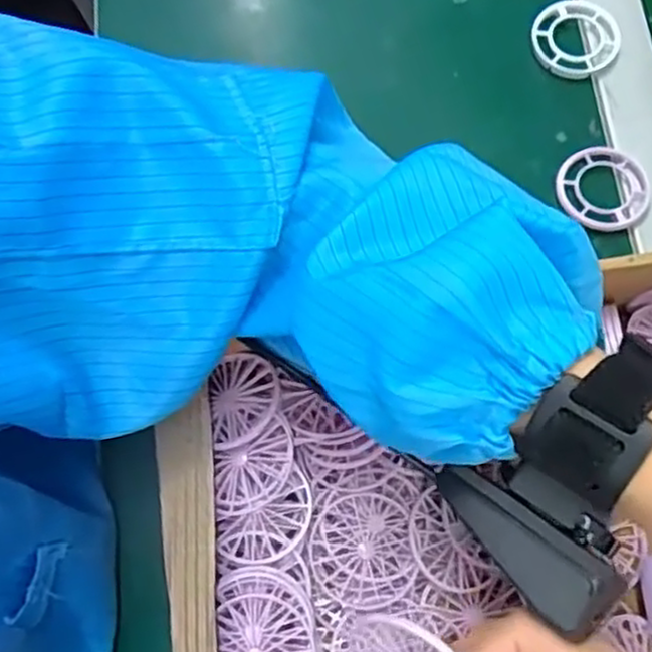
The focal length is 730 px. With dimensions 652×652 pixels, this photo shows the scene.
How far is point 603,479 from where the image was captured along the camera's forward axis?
0.734 feet

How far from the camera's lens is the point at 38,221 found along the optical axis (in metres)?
0.237

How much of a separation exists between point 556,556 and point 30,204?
0.677 ft

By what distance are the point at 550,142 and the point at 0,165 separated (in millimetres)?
325

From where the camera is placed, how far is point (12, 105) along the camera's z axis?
0.232 meters

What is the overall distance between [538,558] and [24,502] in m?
0.189

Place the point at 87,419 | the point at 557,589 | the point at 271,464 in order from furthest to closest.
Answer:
the point at 271,464 > the point at 87,419 > the point at 557,589

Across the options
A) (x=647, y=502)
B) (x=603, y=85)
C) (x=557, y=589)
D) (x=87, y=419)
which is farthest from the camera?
(x=603, y=85)

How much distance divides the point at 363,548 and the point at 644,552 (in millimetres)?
140

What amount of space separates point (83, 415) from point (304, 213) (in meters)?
0.109

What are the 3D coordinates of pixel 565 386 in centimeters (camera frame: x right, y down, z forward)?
(7.6, 1.9, 23.2)

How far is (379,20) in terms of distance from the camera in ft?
1.544

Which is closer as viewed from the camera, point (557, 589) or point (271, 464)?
point (557, 589)

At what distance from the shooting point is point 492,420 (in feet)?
0.779

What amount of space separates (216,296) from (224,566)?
130 millimetres

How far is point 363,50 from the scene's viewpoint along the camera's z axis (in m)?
0.463

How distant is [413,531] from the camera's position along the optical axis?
34.0 centimetres

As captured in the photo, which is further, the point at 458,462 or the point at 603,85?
the point at 603,85

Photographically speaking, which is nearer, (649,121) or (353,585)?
(353,585)

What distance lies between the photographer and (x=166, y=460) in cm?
31.3

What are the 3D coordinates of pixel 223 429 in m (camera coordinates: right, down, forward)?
(-0.048, 0.048, 0.340)

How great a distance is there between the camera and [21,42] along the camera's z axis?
24.5 cm

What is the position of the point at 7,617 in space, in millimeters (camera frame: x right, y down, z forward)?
(-121, 111, 276)
